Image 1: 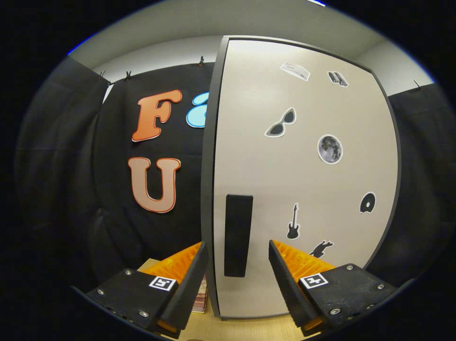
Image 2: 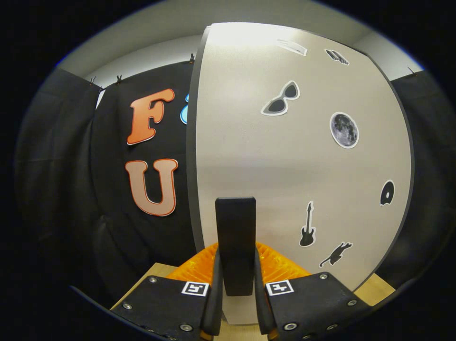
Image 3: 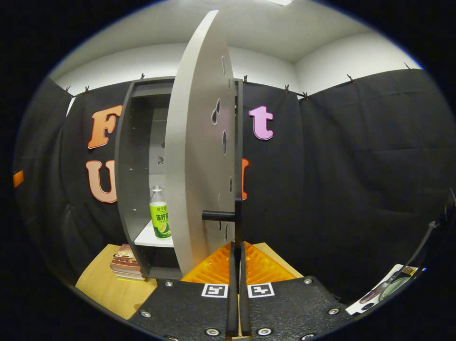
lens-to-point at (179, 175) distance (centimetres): 9.5
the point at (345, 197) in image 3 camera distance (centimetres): 68.9
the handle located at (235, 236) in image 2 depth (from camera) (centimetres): 11.7
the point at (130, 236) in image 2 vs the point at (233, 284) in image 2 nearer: point at (233, 284) in image 2
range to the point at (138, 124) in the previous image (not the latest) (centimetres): 67.6
